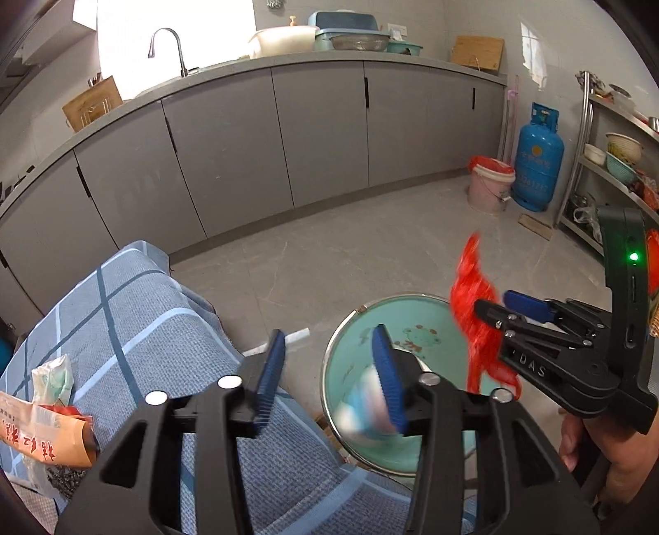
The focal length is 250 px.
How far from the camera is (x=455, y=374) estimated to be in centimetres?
32.4

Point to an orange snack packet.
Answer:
(37,436)

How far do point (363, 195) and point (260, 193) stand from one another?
542mm

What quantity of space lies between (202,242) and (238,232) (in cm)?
18.0

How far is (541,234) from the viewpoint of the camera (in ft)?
3.284

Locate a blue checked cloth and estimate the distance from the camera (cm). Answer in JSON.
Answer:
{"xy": [136, 321], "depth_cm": 20.3}

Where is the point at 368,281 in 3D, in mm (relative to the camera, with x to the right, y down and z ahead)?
(149, 41, 899)

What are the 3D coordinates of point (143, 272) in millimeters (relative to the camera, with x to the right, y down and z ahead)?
(-236, 3, 267)

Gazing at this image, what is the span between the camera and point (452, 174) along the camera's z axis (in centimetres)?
145.1

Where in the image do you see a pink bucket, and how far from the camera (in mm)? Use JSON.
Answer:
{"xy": [490, 185], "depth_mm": 1036}

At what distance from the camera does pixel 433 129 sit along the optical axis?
3.832 feet

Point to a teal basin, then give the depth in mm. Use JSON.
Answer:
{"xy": [424, 317], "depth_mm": 334}

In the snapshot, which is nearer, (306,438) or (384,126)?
(306,438)

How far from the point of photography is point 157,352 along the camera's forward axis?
17.7 centimetres

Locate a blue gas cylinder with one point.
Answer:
(538, 161)

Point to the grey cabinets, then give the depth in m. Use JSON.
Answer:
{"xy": [321, 132], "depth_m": 0.974}

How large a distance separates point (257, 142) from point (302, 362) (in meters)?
0.825

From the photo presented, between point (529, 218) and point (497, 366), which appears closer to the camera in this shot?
point (497, 366)

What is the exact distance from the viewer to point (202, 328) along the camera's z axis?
0.696 feet

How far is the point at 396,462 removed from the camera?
228 mm

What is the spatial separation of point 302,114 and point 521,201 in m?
1.366

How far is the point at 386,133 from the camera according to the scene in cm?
108.8
